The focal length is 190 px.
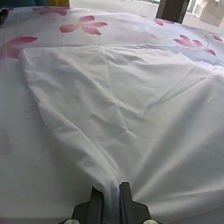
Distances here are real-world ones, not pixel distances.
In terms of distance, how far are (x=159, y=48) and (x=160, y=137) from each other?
204mm

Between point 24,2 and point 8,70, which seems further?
point 24,2

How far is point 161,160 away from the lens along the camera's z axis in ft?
0.491

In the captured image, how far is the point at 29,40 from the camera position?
0.878ft

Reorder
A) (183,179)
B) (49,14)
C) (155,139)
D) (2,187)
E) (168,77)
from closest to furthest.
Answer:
(2,187) < (183,179) < (155,139) < (168,77) < (49,14)

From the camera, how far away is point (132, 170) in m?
0.140

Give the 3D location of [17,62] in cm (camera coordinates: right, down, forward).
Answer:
(-12.1, -6.8, 22.0)

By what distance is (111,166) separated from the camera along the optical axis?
12.9 centimetres

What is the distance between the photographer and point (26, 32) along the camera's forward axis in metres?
0.290

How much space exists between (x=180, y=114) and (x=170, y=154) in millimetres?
51

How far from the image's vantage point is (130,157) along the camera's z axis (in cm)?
15.0

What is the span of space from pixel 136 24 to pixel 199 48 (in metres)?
0.147

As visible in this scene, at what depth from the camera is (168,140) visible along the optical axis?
0.164 meters

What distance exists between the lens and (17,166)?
0.126 m

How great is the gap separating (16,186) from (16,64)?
6.41 inches

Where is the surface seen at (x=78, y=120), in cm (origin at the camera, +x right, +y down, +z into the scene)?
(-3.0, 0.7, 16.7)

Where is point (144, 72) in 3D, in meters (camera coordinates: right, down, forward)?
(0.042, -0.051, 0.238)

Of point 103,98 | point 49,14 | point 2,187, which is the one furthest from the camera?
point 49,14

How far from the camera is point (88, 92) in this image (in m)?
0.193

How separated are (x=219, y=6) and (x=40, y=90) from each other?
2.332m

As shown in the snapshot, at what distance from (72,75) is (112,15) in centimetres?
28.0

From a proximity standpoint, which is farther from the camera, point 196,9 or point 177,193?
point 196,9

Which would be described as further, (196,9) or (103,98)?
(196,9)
